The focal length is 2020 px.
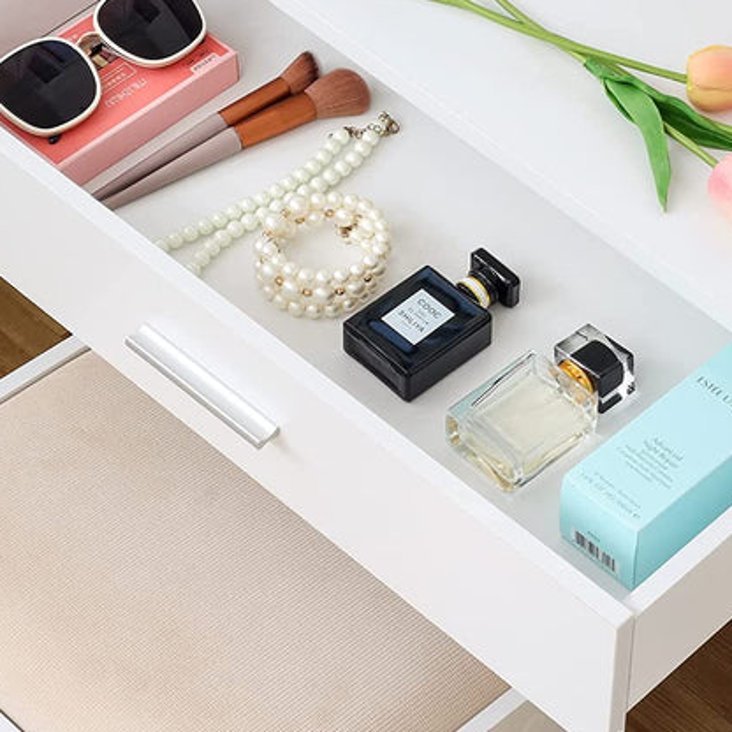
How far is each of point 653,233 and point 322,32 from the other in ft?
0.82

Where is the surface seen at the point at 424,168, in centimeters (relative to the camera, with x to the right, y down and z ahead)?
(4, -13, 131)

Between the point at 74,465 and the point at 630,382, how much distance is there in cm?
42

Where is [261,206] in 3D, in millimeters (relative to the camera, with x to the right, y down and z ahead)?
(-66, -100, 1273)

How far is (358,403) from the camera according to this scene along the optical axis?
42.5 inches

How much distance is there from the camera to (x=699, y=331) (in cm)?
121

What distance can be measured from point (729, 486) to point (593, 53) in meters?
0.27

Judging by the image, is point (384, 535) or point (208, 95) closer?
point (384, 535)

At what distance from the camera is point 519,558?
3.38 feet

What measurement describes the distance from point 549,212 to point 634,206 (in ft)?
0.53

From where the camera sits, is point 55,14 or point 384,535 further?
point 55,14

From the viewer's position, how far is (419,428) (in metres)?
1.17

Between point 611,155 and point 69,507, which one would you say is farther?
point 69,507

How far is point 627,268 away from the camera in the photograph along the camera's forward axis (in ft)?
4.09

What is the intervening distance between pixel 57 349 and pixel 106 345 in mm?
208

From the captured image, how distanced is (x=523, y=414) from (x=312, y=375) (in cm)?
13

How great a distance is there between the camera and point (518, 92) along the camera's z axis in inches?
46.4

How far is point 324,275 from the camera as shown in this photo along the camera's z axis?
47.8 inches

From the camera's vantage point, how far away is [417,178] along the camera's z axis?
1.31m

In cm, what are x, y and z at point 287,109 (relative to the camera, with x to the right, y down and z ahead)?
(-5, -17, 131)

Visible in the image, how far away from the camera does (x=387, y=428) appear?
1069mm
